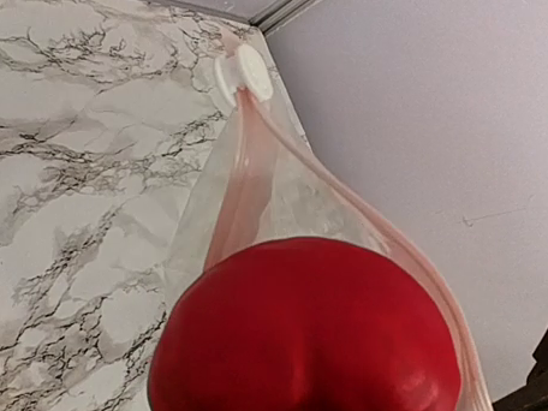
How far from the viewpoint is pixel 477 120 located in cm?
51.9

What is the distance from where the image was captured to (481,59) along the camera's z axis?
50.1 centimetres

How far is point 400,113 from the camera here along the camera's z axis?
1.922 feet

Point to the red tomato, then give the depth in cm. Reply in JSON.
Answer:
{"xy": [304, 355], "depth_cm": 6.8}

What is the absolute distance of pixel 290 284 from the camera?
77 mm

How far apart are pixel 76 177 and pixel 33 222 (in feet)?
0.198

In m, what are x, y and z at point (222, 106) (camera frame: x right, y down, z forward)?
(-0.066, -0.128, 0.514)

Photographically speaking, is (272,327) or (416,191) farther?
(416,191)

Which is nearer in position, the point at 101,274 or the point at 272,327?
the point at 272,327

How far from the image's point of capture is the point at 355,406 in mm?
65

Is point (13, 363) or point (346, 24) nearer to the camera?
point (13, 363)

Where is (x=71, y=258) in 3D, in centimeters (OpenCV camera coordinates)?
(-16.5, 4.1, 30.0)

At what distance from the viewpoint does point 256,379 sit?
0.068 metres

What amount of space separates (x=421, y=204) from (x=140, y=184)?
0.410 m

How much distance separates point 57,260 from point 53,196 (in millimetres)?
54

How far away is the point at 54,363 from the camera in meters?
0.257

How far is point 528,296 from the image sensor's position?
1.652 feet

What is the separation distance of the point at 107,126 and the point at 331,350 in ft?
1.196
